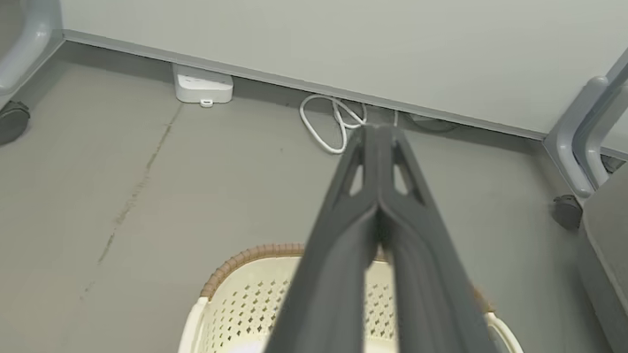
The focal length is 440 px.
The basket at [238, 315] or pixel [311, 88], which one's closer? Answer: basket at [238, 315]
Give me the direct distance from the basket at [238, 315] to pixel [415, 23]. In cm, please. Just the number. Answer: 49.7
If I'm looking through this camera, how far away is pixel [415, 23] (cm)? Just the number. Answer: 67.6
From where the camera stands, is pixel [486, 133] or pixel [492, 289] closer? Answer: pixel [492, 289]
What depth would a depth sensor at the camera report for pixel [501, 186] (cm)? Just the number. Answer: 83.1
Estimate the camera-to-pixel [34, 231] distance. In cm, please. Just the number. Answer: 58.4
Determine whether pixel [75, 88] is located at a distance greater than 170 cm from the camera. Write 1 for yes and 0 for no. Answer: 0
